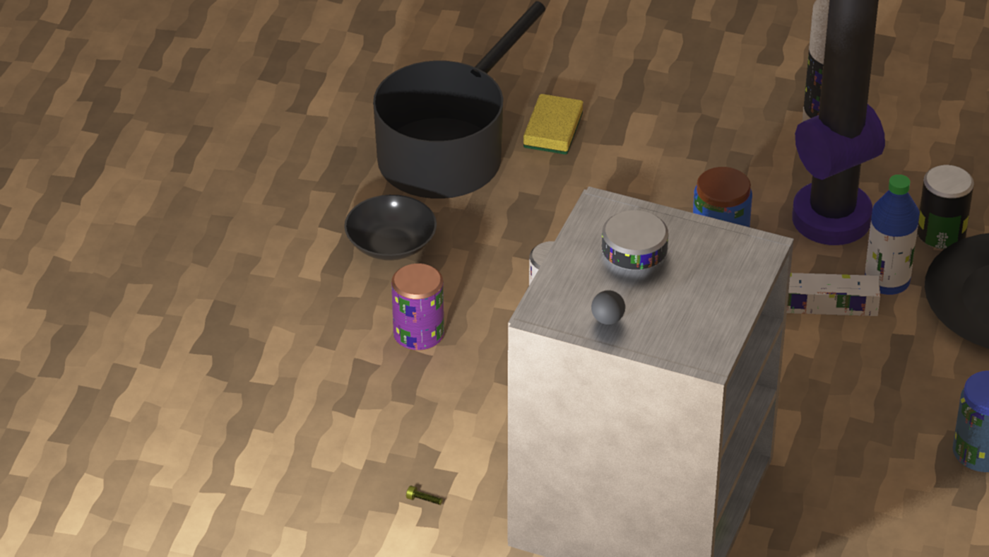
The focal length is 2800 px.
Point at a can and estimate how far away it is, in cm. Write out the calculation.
Position in the image: (944, 206)
Opposite edges: (939, 248), (951, 165)
Size in pixels = sqrt((951 - 939)^2 + (248 - 165)^2) = 84 px
Physical size ≈ 12.7 cm
Depth = focal length * physical size / size in pixels = 2800 * 12.7 / 84 = 423.3 cm
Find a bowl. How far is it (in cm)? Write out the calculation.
Position in the image: (390, 226)
Opposite edges: (345, 227), (436, 227)
Size in pixels = 436 - 345 = 91 px
Physical size ≈ 13.7 cm
Depth = focal length * physical size / size in pixels = 2800 * 13.7 / 91 = 421.5 cm
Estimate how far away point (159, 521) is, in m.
3.813
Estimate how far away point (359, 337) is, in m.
4.078
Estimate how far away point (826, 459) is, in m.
3.896
